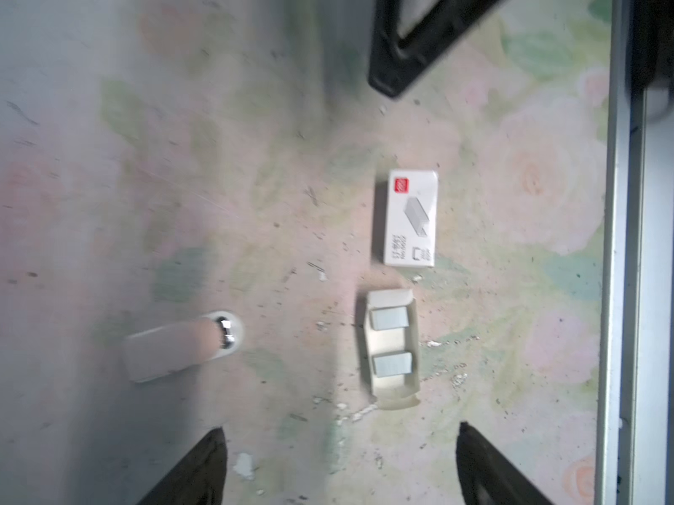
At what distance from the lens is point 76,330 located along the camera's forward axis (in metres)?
0.188

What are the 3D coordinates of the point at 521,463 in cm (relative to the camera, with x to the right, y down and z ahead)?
(11.9, 12.6, 17.1)

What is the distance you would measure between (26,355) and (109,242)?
8.9 cm

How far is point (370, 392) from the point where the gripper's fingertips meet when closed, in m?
0.094

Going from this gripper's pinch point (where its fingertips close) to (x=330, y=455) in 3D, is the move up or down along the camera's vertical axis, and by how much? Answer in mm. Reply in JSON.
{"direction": "down", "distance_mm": 65}

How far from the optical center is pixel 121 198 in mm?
196

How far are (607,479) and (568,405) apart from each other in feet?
0.161

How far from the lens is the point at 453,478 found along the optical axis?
0.560ft

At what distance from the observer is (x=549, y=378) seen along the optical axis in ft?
0.576

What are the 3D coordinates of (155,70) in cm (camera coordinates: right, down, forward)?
(-12.3, -11.4, 20.4)

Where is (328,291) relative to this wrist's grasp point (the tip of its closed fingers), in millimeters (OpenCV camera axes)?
(-6, -33, 95)

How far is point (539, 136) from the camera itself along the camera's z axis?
0.192 meters

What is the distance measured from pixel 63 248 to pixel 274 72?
17.9 cm

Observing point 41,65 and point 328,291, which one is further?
point 41,65

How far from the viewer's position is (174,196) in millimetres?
195

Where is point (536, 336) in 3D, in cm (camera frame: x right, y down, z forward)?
(13.0, 5.1, 17.9)

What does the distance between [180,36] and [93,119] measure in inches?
3.12

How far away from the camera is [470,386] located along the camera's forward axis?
17.6 cm

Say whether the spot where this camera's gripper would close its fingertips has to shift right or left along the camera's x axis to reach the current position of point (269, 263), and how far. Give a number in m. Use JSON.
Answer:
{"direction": "left", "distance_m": 0.045}

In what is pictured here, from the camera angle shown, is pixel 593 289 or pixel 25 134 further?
pixel 25 134

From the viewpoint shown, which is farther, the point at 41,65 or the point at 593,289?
the point at 41,65

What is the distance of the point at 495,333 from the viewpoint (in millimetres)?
179

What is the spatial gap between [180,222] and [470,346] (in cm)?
20.6

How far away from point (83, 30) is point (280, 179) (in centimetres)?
16.7

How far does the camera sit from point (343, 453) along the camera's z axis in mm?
174
